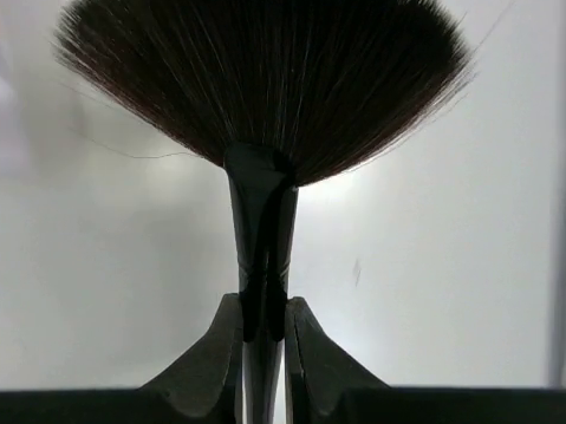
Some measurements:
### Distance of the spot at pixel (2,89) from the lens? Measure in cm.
about 23.4 cm

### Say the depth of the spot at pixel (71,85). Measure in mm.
about 239 mm

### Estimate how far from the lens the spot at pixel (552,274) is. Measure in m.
about 0.296 m

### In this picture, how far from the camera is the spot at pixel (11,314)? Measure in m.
about 0.245 m

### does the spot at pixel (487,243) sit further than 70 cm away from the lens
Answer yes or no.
no

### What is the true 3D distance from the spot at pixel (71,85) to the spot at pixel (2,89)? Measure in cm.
about 3.3 cm

